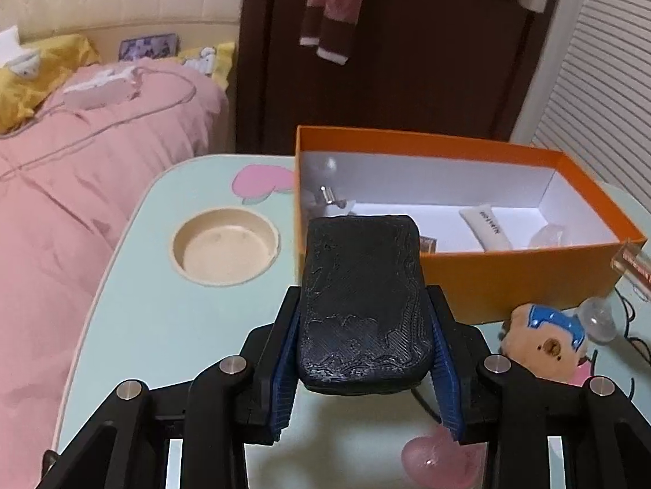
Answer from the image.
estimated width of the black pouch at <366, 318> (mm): 37
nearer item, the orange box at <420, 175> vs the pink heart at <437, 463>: pink heart
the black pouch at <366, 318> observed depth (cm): 10
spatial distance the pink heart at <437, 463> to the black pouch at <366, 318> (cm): 10
